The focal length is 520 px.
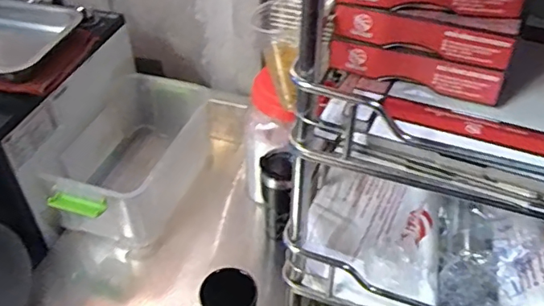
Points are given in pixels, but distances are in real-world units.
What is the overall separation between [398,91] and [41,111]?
57.7 centimetres

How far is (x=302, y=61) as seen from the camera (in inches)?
19.98

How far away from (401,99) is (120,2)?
759mm

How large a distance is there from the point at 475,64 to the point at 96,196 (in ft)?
1.913

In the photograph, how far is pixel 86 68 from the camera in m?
0.957

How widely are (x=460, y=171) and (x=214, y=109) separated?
71.0 centimetres

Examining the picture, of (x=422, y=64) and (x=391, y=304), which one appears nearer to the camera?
(x=422, y=64)

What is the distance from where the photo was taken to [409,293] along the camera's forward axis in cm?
66.8

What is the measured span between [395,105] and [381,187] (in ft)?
0.978

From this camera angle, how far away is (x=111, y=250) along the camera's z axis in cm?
93.2

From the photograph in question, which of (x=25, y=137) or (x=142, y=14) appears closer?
(x=25, y=137)

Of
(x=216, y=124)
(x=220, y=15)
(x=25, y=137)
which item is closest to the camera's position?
(x=25, y=137)

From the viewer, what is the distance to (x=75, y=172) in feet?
3.144

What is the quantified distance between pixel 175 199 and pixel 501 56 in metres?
0.671

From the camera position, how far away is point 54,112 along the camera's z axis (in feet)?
2.904

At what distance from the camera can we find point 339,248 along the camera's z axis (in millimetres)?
763

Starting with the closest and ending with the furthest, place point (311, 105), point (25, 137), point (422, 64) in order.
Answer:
point (311, 105), point (422, 64), point (25, 137)

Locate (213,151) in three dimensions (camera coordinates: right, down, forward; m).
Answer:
(-0.124, -0.003, 1.105)

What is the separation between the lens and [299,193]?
62.6 cm

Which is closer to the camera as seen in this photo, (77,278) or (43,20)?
(77,278)

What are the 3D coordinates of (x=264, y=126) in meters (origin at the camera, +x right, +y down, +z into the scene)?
(-0.013, -0.046, 0.898)

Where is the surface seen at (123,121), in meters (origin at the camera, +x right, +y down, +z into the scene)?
(-0.306, -0.066, 1.075)

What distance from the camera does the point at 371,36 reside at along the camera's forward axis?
60.7cm
